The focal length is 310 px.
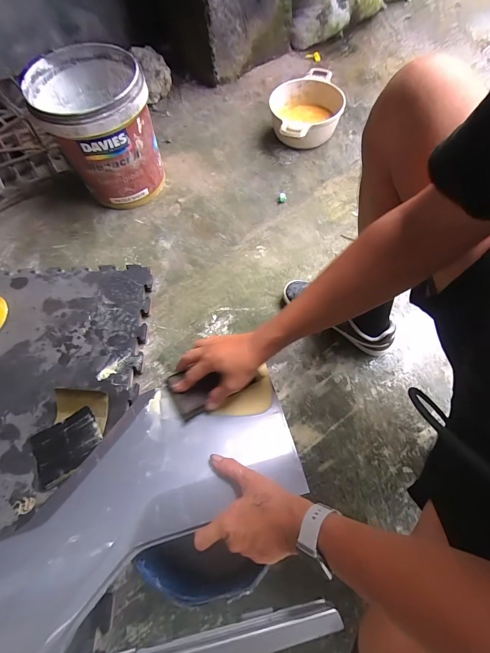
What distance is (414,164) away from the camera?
40.4 cm

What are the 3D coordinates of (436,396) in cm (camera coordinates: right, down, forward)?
(43.2, 15.9, 70.3)

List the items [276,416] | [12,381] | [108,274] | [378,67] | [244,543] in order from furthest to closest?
[378,67] → [108,274] → [12,381] → [276,416] → [244,543]

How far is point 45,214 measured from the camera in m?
1.023

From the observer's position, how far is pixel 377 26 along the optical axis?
4.793ft

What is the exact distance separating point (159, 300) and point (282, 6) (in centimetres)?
132.2

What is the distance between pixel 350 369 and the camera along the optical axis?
0.748 metres

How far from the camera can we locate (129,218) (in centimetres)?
101.0

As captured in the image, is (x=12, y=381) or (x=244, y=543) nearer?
(x=244, y=543)

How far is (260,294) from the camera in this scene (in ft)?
2.803

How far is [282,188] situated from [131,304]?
2.032ft

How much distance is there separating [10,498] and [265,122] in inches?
54.02

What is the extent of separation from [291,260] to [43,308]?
697 millimetres

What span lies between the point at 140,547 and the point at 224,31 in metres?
1.551

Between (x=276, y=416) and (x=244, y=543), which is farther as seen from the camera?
(x=276, y=416)

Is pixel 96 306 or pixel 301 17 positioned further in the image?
pixel 301 17

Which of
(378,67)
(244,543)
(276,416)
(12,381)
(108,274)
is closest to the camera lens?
(244,543)

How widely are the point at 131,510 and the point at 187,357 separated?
0.218 metres

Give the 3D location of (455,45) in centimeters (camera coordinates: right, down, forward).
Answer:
(95.7, -127.6, 141.3)

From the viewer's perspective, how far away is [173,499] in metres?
0.417

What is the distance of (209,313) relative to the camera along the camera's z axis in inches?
32.92

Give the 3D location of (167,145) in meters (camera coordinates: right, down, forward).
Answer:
(-0.286, -0.671, 1.154)

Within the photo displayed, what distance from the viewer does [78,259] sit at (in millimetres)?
939
